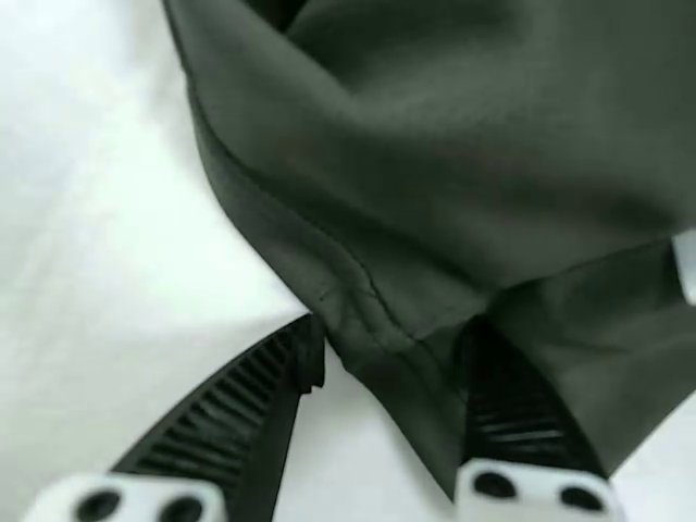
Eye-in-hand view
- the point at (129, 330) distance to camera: 12 cm
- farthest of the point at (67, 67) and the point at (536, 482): the point at (67, 67)
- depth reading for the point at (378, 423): 13 cm
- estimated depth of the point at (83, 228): 11 cm
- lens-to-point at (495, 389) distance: 10 cm
